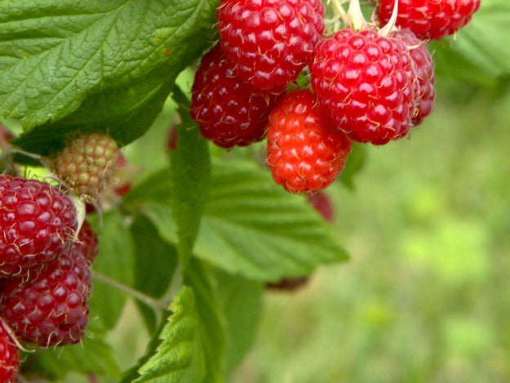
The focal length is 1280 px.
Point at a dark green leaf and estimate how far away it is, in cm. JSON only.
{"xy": [250, 224], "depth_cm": 34.1}
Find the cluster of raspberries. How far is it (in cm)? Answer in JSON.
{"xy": [333, 67], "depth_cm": 22.3}
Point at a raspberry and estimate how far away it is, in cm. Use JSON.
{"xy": [269, 29], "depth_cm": 22.2}
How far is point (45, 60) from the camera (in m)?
0.225
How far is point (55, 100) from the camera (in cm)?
22.3
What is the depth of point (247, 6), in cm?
22.6
